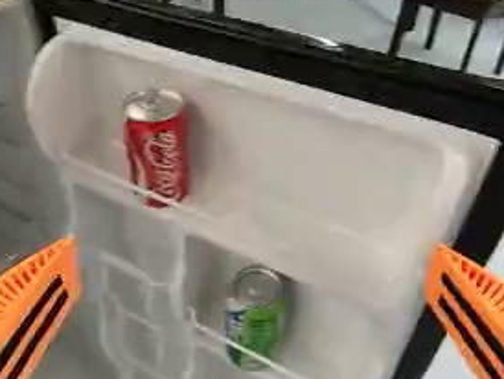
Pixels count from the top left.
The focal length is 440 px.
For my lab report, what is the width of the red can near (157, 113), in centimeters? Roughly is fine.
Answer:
5 cm
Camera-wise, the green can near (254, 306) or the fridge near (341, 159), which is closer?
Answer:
the fridge
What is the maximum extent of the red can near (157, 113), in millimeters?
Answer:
96 mm
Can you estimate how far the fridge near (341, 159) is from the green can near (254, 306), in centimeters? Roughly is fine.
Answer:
18 cm
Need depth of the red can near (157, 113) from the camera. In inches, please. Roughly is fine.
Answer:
15 in
